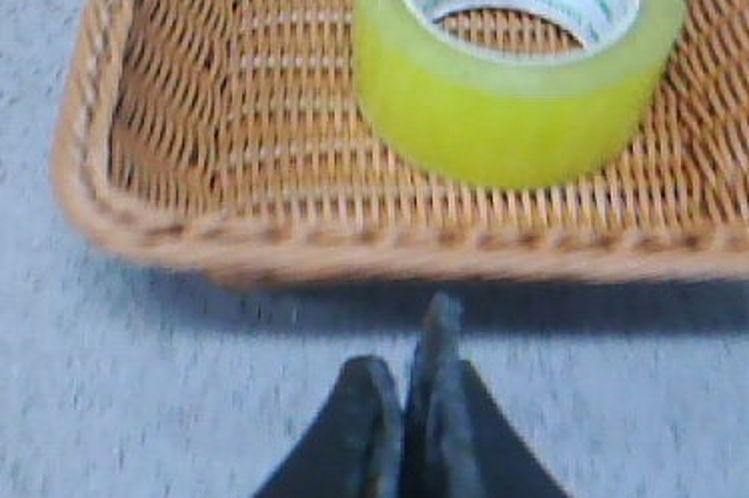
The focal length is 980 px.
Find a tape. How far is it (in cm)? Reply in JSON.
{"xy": [477, 115], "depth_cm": 30.1}
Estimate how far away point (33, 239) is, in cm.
32.8
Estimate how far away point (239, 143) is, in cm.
34.3
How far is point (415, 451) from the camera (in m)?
0.104
